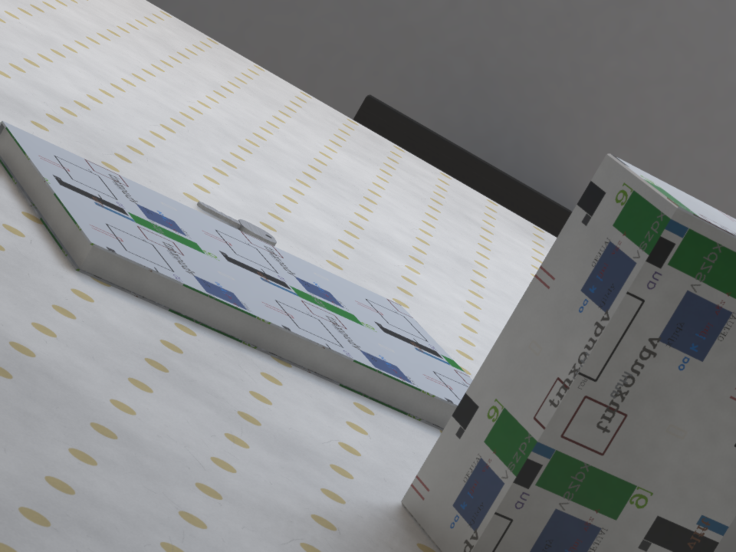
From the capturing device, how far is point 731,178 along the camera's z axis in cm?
458.6

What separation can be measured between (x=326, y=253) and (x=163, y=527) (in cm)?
62.5

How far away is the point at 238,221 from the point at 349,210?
25.9cm

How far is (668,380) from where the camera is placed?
3.264ft

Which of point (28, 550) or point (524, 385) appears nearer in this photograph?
point (28, 550)

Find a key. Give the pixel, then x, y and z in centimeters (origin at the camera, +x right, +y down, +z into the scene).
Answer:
(241,225), at (-6.6, -2.7, 139.7)

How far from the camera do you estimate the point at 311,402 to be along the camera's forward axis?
1.124 m

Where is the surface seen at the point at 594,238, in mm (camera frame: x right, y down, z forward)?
(85, -14, 1005)

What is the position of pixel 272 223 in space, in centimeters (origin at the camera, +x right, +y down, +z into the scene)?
(-5.2, -2.9, 146.7)

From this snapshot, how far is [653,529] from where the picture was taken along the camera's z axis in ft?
3.341

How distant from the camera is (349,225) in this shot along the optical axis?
160.1cm

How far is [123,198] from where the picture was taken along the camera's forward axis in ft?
4.051

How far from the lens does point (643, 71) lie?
474.8 centimetres

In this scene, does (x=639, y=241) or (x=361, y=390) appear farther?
(x=361, y=390)

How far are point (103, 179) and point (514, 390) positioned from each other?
31.3 cm

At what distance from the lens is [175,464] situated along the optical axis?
3.042 ft

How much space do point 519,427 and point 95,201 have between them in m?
0.281
